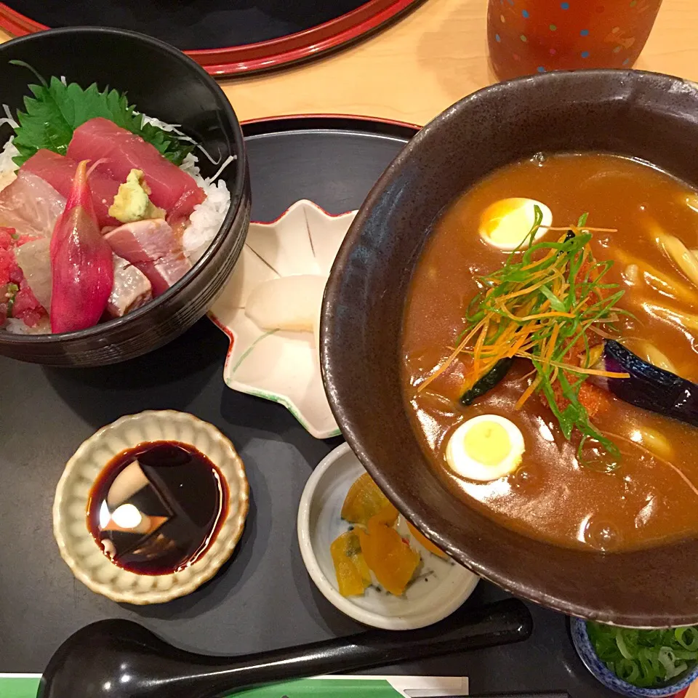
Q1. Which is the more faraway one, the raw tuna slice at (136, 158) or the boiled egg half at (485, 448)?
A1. the raw tuna slice

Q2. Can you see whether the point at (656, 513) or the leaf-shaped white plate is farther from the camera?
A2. the leaf-shaped white plate

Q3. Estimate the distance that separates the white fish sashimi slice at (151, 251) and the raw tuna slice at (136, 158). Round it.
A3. about 5 cm

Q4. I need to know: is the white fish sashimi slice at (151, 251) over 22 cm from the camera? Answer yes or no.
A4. yes

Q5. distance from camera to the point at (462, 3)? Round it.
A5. about 51 cm

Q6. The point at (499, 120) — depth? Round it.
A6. about 36 cm

